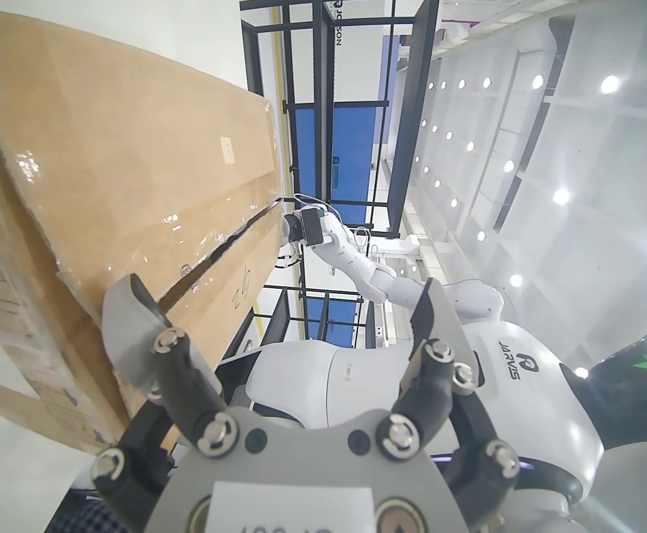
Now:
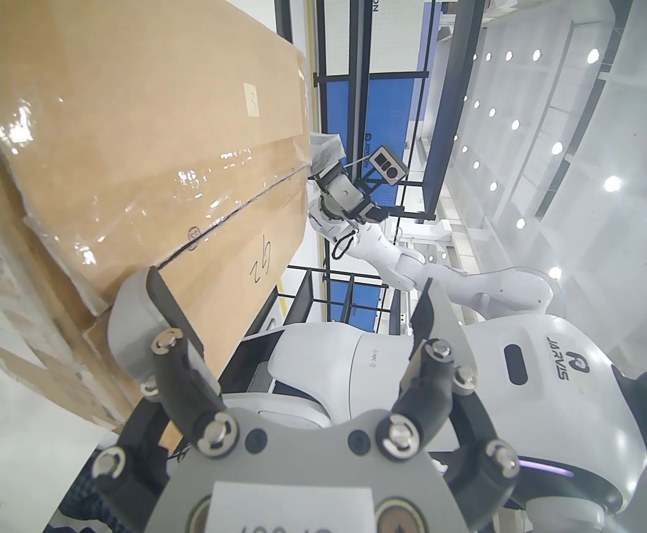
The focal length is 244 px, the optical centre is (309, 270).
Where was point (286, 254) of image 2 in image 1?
[263, 278]
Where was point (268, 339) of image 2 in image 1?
[245, 361]
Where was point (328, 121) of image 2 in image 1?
[298, 146]
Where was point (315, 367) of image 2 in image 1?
[292, 386]
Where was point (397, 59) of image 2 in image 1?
[359, 88]
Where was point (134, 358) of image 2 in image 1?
moved
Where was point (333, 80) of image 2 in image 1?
[301, 107]
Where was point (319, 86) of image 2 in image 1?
[288, 113]
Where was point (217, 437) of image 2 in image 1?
on the gripper
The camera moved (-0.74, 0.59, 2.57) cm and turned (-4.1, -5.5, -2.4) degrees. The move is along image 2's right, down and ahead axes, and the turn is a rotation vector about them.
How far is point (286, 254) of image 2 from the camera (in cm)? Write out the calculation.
Match in image 1: (263, 278)
Lens distortion: small
Corrected for the turn = (263, 278) rotated by (4.1, 5.5, 2.4) degrees = (287, 259)
Parallax in y = 259 - 254 = 5 px, too small to triangulate
Depth ≈ 29.9 cm
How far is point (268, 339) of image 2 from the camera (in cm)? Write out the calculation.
Match in image 1: (245, 361)
Lens distortion: small
Corrected for the turn = (245, 361) rotated by (4.1, 5.5, 2.4) degrees = (267, 338)
Parallax in x = 267 - 268 = -1 px, too small to triangulate
Depth ≈ 68.7 cm
